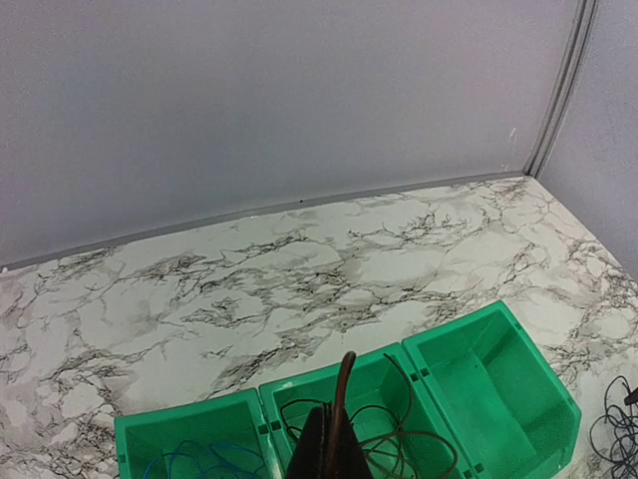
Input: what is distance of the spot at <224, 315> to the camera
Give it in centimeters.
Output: approximately 37.2 centimeters
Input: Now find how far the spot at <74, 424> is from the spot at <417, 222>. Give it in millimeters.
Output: approximately 529 millimeters
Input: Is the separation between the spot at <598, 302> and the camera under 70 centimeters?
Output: yep
